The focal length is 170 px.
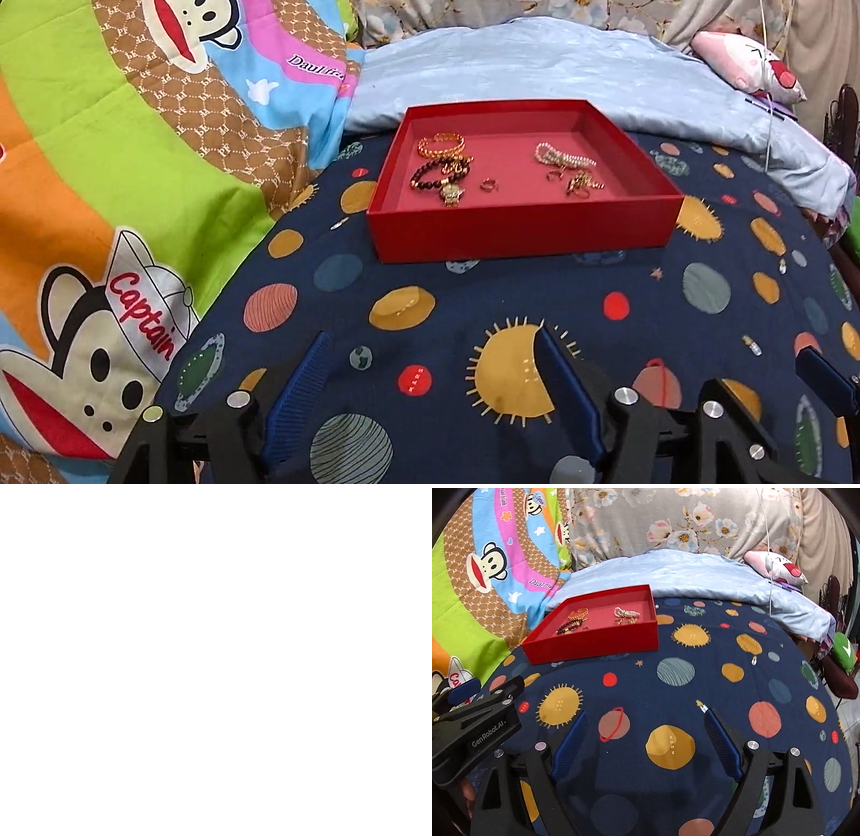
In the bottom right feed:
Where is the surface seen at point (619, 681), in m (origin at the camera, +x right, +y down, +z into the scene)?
(-0.036, 0.017, 0.213)

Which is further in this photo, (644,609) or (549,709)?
(644,609)

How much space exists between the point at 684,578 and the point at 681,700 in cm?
48.1

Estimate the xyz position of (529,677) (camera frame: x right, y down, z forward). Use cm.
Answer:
(-20.6, 1.6, 23.7)

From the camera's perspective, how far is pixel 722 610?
14.39 inches

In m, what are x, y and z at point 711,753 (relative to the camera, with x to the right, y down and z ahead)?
(0.061, 0.080, 0.134)

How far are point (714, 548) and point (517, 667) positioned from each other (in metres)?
1.291

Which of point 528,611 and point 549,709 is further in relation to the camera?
point 528,611

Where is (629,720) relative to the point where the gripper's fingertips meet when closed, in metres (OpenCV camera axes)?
(-0.019, 0.019, 0.042)

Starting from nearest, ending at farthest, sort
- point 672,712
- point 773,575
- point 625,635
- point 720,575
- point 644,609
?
point 672,712 < point 625,635 < point 644,609 < point 720,575 < point 773,575

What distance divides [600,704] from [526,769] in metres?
0.140

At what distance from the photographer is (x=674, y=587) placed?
16.29 inches

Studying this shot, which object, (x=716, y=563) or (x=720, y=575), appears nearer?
(x=720, y=575)

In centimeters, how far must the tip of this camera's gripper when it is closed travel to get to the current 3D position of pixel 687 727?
5.5

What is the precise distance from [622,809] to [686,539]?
1301 mm

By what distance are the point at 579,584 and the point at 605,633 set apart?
1.566 feet

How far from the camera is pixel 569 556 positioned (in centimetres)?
79.9

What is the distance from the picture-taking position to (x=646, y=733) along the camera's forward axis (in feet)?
0.520

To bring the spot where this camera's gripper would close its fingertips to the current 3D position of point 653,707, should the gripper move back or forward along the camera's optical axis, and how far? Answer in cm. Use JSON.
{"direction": "forward", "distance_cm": 5.2}

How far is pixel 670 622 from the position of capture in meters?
0.320

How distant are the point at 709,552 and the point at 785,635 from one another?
1.001 metres

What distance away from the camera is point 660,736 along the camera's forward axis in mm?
154

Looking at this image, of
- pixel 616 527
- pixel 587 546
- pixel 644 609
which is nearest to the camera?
pixel 644 609

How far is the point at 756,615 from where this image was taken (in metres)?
0.350

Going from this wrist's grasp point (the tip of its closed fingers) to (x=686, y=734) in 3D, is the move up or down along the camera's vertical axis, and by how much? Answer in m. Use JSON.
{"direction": "down", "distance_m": 0.029}

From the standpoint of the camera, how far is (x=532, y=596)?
43.0 cm

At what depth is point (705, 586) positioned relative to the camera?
415 millimetres
